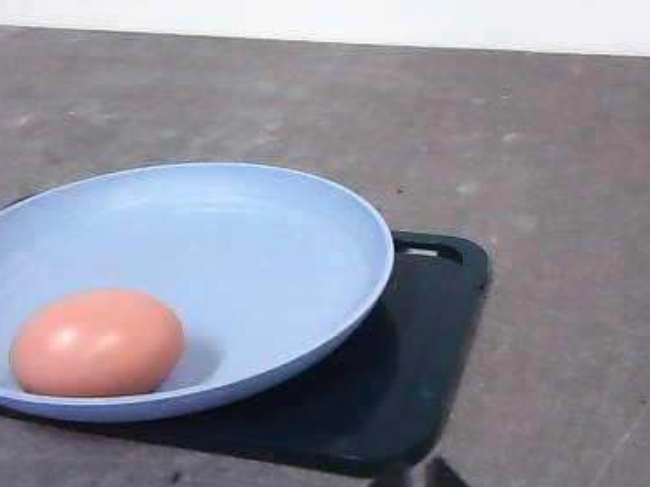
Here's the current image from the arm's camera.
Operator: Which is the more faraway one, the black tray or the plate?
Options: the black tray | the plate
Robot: the plate
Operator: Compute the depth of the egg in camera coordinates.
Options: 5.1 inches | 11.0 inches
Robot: 11.0 inches
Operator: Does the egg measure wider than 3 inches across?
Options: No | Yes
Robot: No
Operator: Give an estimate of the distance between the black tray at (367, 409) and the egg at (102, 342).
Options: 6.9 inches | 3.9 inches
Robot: 3.9 inches
